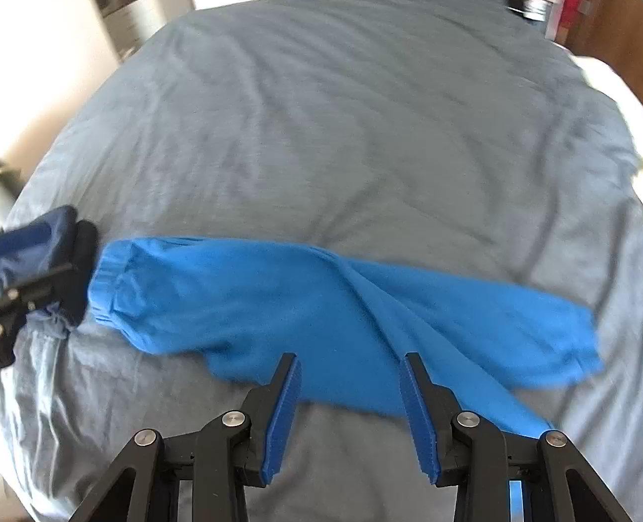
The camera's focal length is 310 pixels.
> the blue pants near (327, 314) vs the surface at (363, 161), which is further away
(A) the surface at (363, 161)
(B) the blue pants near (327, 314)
(A)
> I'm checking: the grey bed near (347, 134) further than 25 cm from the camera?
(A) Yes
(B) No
(A)
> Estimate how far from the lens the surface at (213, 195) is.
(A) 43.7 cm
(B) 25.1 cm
(A)
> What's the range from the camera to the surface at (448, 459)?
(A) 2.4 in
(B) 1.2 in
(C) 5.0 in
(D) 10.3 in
(A)
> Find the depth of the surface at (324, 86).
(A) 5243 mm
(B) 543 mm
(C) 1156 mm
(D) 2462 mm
(B)
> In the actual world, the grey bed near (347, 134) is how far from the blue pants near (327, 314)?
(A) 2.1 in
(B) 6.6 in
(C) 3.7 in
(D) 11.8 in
(D)
